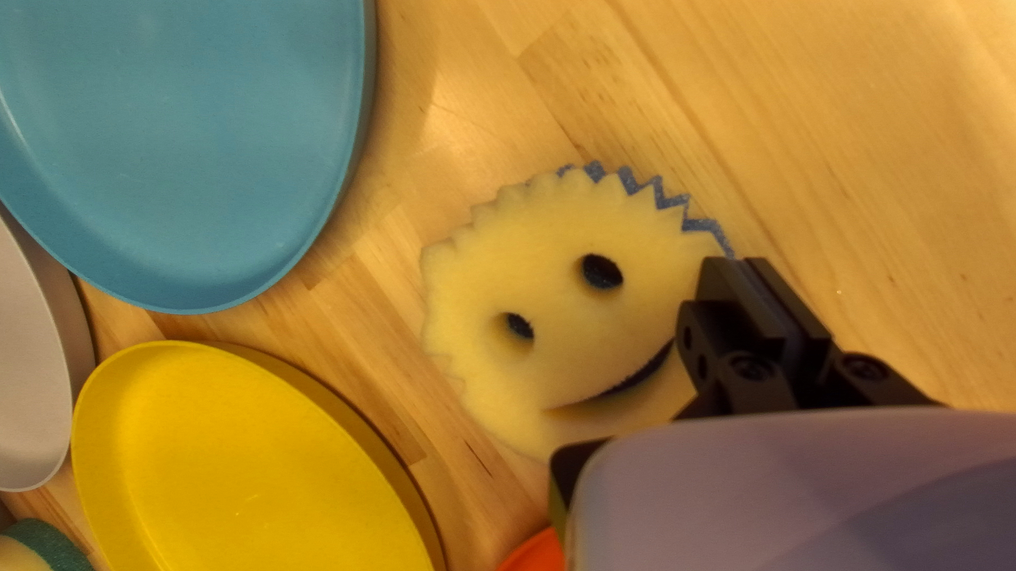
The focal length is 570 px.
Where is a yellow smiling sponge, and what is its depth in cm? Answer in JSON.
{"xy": [559, 280], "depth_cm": 17.1}
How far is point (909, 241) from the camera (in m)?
0.169
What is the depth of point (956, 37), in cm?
15.1
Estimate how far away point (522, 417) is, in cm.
19.1
